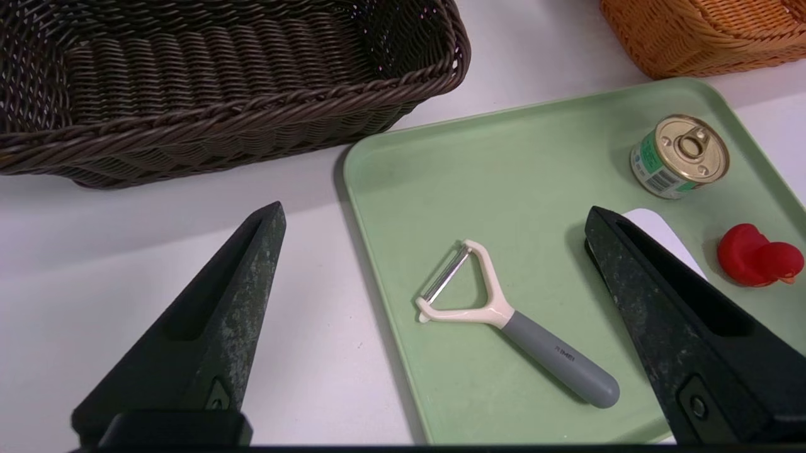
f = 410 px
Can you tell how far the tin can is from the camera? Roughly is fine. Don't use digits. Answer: thirty-three centimetres
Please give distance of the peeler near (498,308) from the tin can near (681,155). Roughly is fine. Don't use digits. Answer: twenty centimetres
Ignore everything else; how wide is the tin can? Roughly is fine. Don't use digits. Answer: seven centimetres
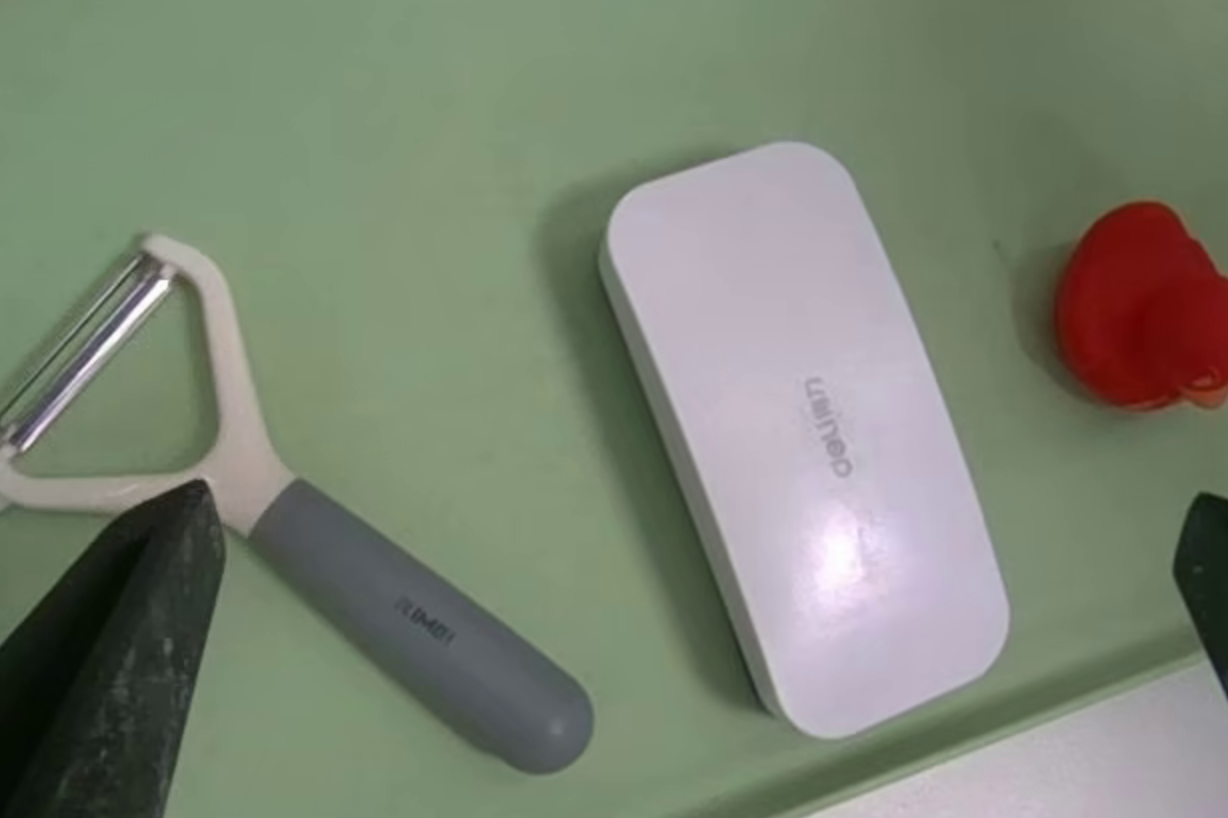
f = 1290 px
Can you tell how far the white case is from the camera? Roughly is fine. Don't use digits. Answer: twenty-eight centimetres
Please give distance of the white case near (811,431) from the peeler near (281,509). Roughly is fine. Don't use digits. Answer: eleven centimetres
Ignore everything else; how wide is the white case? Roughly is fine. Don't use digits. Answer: six centimetres
